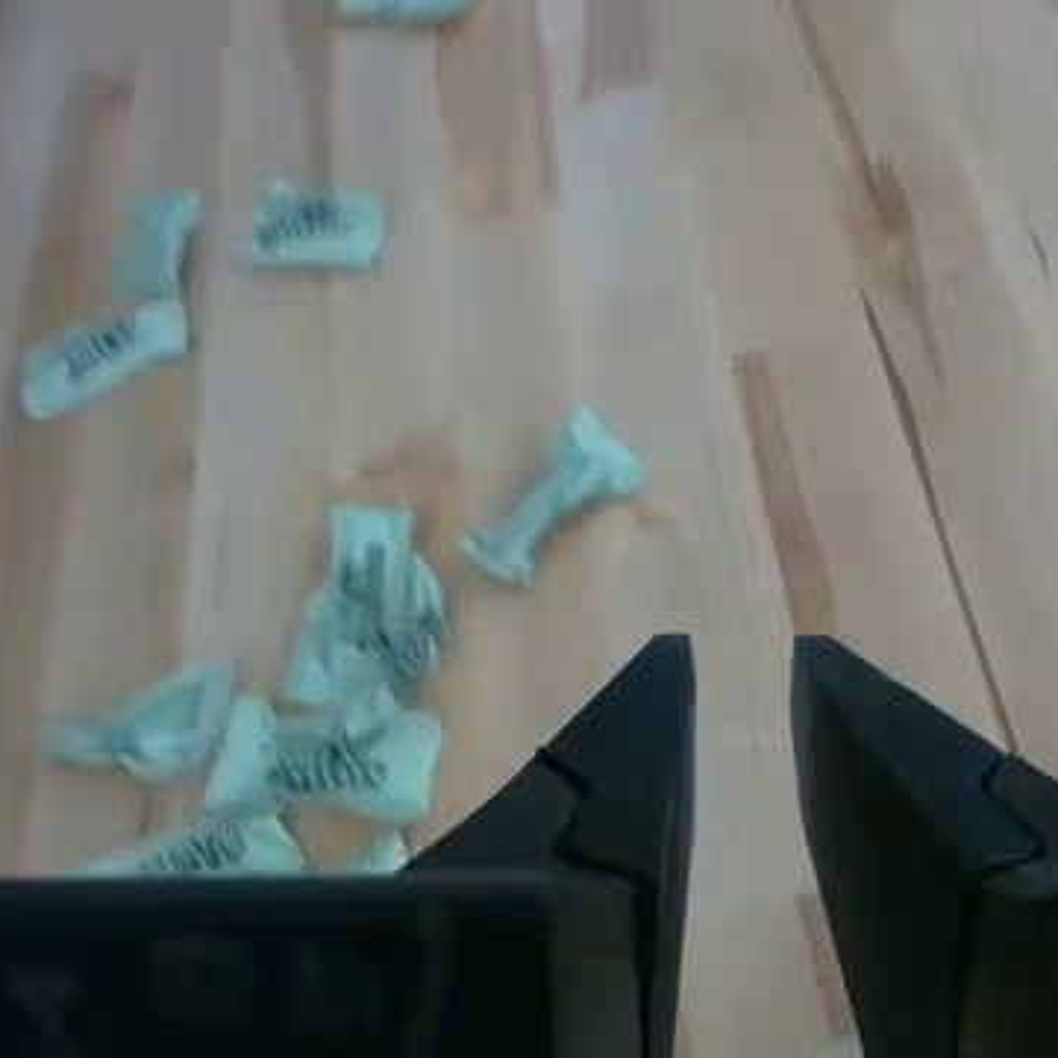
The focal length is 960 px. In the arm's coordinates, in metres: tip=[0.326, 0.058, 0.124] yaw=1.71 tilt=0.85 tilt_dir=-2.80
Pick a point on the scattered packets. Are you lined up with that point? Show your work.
Scattered packets: at (336, 636)
Where the gripper would land if it went straight down: (840, 853)
Gap right in the picture ≈ -0.135 m
Gap up in the picture ≈ 0.060 m
Picture right, in the arm's axes = (cos(yaw), sin(yaw)) = (cos(1.71), sin(1.71)) = (-0.139, 0.990)
Picture up, in the arm's axes = (-sin(yaw), cos(yaw)) = (-0.990, -0.139)
Move = gap right × picture right + gap up × picture up = -0.135 × (-0.139, 0.990) + 0.060 × (-0.990, -0.139) = (-0.041, -0.142) m
New position = tip + move = (0.326, 0.058) + (-0.041, -0.142) = (0.285, -0.084) m
Length of the move = √((-0.041)² + (-0.142)²) = 0.148 m
Lined up (within 0.02 m)? 0.148 ≥ 0.02, so no
